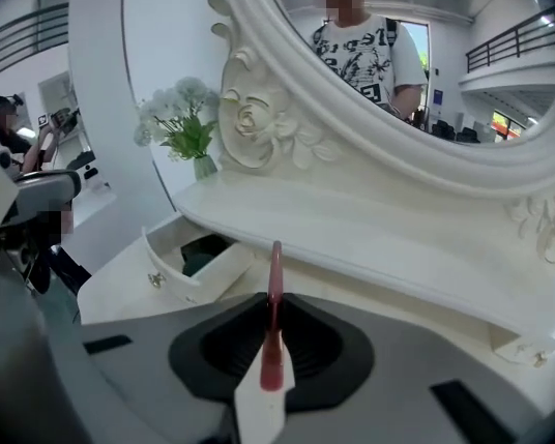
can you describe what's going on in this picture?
the view is from a gripper facing a white vanity table with a big ornate mirror and a drawer pulled open with something dark inside. a vase of white flowers stands on the table, and a person in a patterned white t-shirt shows up in the mirror. another person is off to the left, in a bright room with white walls.
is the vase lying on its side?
no, it's standing upright.
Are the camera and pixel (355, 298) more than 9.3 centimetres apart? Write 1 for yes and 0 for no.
1
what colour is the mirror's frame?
the mirror's frame is white.
